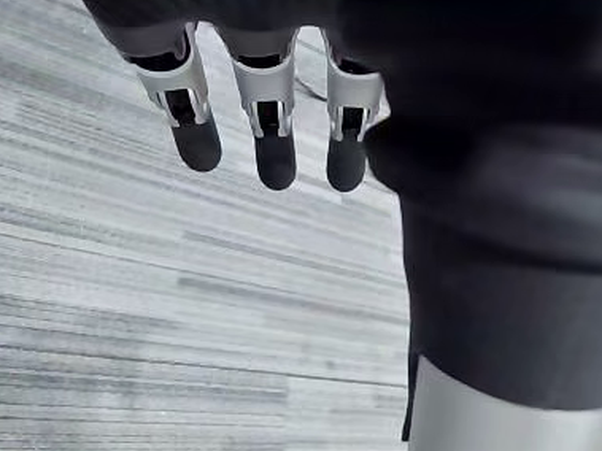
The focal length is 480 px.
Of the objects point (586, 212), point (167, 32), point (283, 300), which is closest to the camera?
point (586, 212)

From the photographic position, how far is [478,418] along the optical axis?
0.064 metres

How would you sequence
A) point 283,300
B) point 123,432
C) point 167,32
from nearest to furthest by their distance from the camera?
point 167,32
point 123,432
point 283,300

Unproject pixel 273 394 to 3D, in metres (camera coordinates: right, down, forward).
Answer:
(-0.038, 0.246, 0.692)

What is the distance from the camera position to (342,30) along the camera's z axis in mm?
66

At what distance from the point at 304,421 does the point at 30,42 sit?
650 millimetres

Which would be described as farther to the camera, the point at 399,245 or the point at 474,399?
the point at 399,245

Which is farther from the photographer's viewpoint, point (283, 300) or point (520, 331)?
point (283, 300)

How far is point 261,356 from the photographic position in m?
0.701

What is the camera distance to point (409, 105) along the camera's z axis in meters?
0.062

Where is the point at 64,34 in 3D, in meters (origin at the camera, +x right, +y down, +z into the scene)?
(-0.328, -0.267, 0.737)

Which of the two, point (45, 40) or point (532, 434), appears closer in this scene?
point (532, 434)

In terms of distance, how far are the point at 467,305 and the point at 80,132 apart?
722mm

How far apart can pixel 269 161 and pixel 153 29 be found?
106 millimetres

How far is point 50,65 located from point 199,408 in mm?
507

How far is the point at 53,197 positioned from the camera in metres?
0.655

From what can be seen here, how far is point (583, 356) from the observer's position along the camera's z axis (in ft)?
0.196

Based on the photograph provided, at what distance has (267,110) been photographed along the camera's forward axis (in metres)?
0.162

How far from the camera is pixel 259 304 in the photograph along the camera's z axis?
72.8 cm

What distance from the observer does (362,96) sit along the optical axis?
0.457ft

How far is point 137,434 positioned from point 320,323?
0.968 feet

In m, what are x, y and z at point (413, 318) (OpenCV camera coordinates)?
(0.018, 0.015, 0.074)
